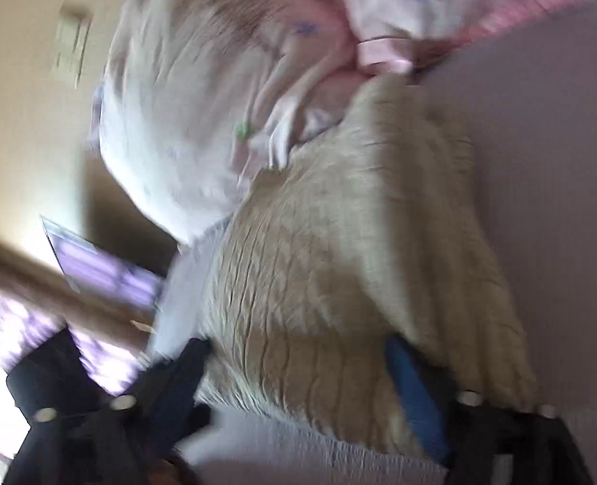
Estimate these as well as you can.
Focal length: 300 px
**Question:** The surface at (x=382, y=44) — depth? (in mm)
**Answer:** Around 200 mm

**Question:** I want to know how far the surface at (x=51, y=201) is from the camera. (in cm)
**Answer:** Around 71.9 cm

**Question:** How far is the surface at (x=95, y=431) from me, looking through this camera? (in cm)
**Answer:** Around 5.3 cm

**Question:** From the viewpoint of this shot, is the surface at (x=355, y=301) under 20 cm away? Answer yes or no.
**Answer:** Yes

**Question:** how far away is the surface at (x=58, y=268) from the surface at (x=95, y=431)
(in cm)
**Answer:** Around 215.3 cm

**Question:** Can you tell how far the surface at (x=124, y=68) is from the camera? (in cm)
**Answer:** Around 26.7 cm

